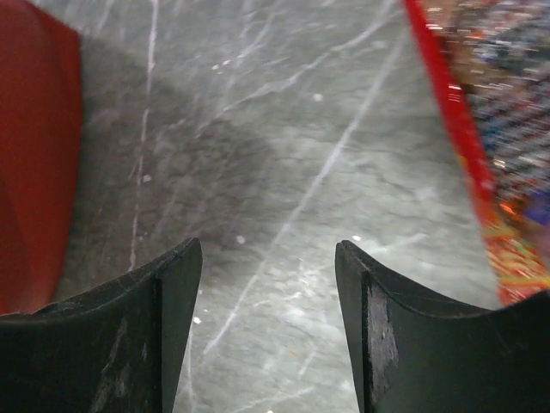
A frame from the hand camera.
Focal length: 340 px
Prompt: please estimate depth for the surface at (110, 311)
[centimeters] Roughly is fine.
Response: 7

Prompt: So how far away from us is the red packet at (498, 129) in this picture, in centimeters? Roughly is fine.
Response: 17

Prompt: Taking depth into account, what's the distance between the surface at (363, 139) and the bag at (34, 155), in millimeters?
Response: 262

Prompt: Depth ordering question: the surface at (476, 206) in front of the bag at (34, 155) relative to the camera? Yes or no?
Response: Yes.

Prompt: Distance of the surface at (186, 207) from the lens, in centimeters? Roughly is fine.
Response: 31

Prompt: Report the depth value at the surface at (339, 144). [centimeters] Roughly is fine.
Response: 25

